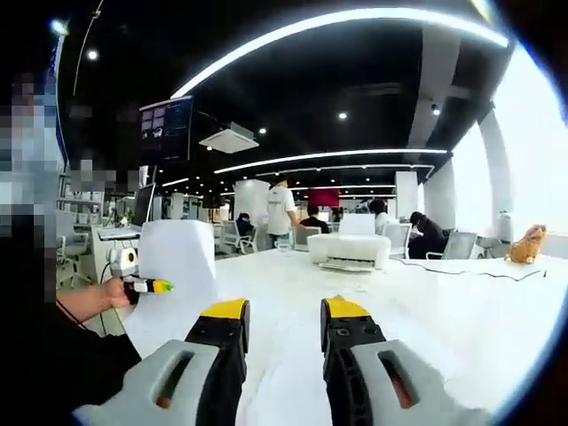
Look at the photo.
> delta depth the spot at pixel (424, 207) vs the sheet @ (177, 266) (cm)?
487
> is the spot at pixel (282, 91) more distant from the lens than the spot at pixel (275, 127)
No
> By what amount is the spot at pixel (259, 200) deeper than the spot at pixel (311, 72) (cm)?
426
